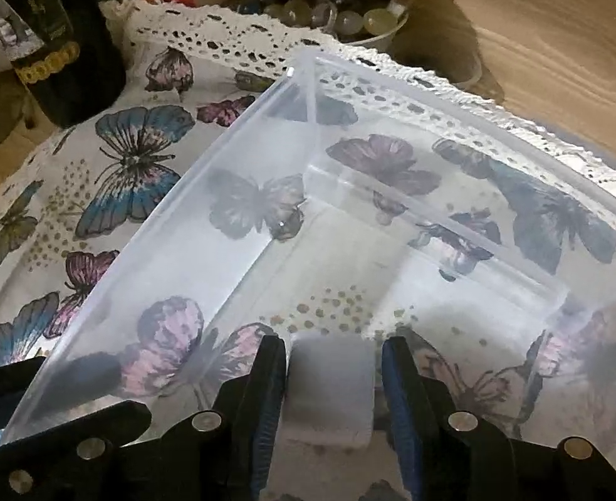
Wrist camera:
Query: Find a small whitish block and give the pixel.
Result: (x=332, y=392)
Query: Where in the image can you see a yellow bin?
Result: no yellow bin in view
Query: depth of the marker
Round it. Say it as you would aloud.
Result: can't see any marker
